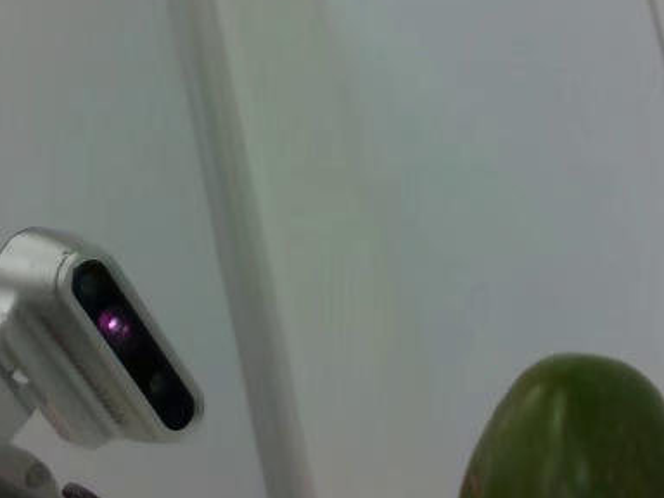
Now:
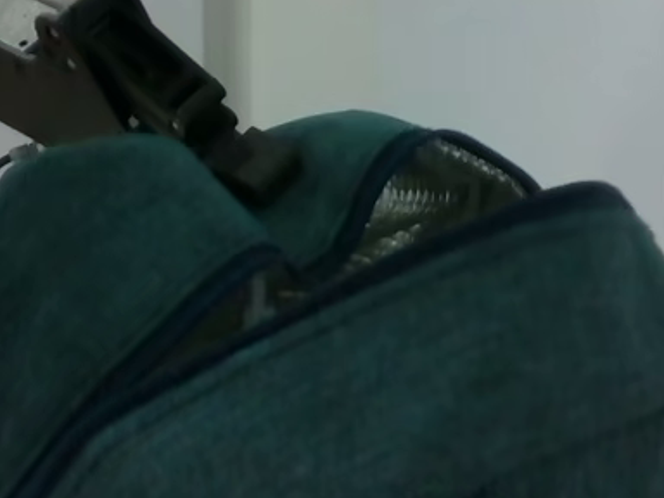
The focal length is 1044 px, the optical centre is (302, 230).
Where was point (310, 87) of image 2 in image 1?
[377, 477]
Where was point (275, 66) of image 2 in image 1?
[337, 456]
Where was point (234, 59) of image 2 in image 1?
[294, 450]
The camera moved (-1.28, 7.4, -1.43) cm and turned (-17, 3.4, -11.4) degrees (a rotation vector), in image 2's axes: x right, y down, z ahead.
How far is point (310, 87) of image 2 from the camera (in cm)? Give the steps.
In image 1: (377, 477)
Lens distortion: small
Without the rotation = (377, 477) rotated by (17, -3.4, 11.4) degrees = (295, 168)
Disparity in y = 168 - 87 = 81 px
Pixels from centre = 168 - 230 = -62 px
Depth = (focal length * move down - pixels from centre * move ahead) / disparity = (1044 * 7.4 - (-62) * (-1.43)) / 81 = (7725.6 - 88.66) / 81 = 7636.94 / 81 = 94.3 cm
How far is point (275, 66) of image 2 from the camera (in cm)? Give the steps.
In image 1: (337, 456)
Lens distortion: small
Without the rotation = (337, 456) rotated by (17, -3.4, 11.4) degrees = (261, 141)
Disparity in y = 141 - 66 = 75 px
Pixels from centre = 141 - 230 = -89 px
Depth = (focal length * move down - pixels from centre * move ahead) / disparity = (1044 * 7.4 - (-89) * (-1.43)) / 75 = (7725.6 - 127.27) / 75 = 7598.33 / 75 = 101.3 cm
